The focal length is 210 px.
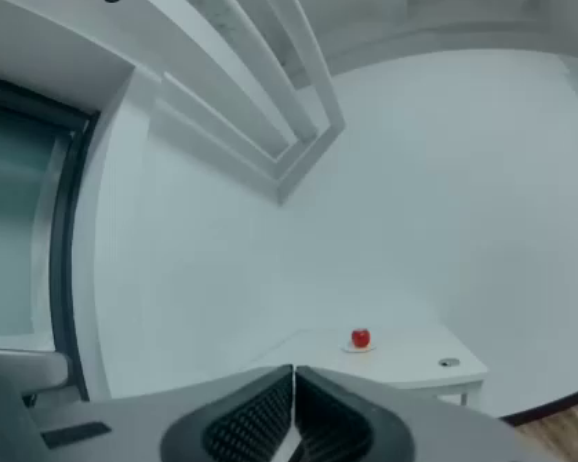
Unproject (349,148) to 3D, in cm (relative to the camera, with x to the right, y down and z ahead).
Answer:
(37.1, -52.1, 124.8)

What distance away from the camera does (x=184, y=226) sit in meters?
0.68

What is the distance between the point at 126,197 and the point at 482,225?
146.1 cm

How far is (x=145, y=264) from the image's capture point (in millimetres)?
523

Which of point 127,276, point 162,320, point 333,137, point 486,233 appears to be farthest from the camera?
point 333,137

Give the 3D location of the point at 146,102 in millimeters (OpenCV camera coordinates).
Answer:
(-455, -428, 563)

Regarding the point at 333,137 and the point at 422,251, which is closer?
the point at 422,251

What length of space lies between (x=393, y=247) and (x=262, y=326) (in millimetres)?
784

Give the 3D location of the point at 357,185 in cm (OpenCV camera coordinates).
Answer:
(39.8, -27.1, 118.0)

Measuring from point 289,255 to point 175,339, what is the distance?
0.84 m

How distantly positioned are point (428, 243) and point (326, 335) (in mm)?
722

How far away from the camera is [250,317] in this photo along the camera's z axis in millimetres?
861

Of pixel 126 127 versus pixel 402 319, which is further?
pixel 402 319

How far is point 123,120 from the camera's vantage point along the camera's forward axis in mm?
487

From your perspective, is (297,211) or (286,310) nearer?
(286,310)

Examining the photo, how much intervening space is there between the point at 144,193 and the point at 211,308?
17.51 inches

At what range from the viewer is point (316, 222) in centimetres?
124.7

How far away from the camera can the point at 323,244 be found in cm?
120.0

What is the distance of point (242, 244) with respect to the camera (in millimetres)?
944

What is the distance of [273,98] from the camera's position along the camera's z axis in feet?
3.48

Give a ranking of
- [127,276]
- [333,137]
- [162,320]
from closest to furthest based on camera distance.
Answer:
[127,276] < [162,320] < [333,137]

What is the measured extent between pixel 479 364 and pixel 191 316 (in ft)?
2.95

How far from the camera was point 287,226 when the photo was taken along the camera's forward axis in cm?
132.8
